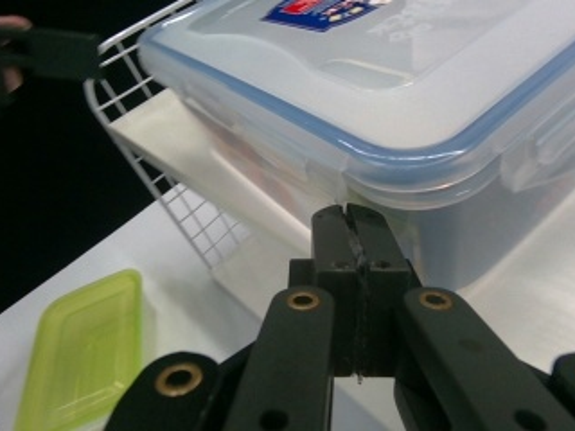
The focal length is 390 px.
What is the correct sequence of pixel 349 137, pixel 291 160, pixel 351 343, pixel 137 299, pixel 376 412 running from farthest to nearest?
pixel 137 299, pixel 376 412, pixel 291 160, pixel 349 137, pixel 351 343

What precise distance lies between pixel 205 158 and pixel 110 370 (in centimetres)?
22.2

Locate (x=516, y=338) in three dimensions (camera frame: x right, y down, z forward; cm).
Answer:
(17.4, 9.4, 28.4)

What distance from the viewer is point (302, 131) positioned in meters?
0.13

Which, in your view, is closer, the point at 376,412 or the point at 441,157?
the point at 441,157

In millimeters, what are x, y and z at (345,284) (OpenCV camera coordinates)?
(12, 14, 81)

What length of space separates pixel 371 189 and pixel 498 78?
62 millimetres

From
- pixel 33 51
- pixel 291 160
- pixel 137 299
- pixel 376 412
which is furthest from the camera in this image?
pixel 137 299

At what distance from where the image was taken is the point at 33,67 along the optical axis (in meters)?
0.22

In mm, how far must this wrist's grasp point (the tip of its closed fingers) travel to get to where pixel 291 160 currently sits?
47

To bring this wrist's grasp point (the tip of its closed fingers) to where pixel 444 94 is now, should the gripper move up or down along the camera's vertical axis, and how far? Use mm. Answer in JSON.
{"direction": "up", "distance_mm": 45}

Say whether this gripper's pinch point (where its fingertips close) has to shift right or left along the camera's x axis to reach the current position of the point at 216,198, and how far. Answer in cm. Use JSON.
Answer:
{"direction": "left", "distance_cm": 5.4}

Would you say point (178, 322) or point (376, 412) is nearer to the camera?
point (376, 412)

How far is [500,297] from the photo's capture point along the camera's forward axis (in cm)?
31.2

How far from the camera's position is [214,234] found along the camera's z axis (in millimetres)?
491

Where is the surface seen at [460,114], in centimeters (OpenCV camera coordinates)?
(4.9, -2.8, 10.6)

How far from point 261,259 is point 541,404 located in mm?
380

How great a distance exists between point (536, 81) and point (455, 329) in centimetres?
9.4

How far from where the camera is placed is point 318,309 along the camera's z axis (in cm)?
6.9

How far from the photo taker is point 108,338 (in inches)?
14.68

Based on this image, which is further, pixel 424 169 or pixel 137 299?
pixel 137 299

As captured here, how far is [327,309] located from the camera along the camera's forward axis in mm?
69

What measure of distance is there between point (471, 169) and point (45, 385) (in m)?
0.40

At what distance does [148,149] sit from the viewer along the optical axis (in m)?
0.27

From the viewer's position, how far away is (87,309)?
16.08 inches

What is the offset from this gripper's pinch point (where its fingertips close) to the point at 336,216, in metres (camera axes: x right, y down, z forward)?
(-0.001, -0.006, 0.004)
